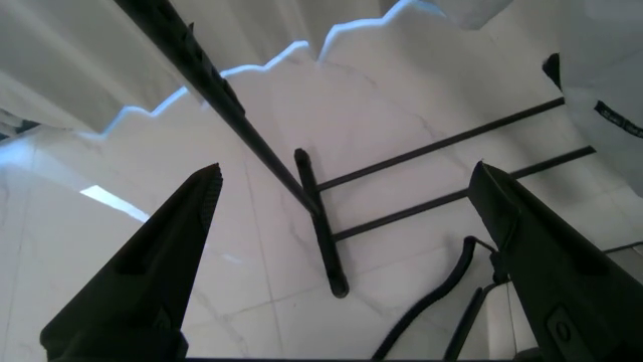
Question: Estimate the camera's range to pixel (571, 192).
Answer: 28.6 in.

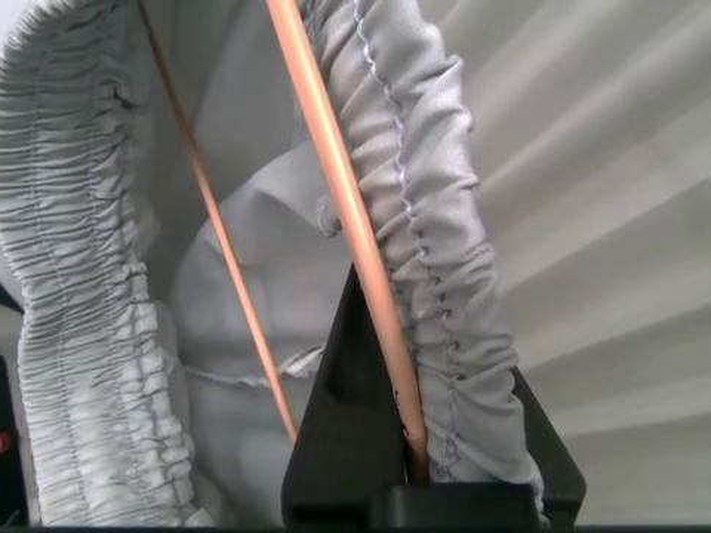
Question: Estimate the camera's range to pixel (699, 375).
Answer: 34.0 in.

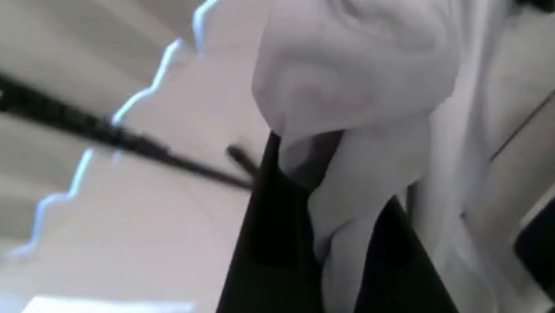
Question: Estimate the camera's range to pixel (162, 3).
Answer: 48.3 in.

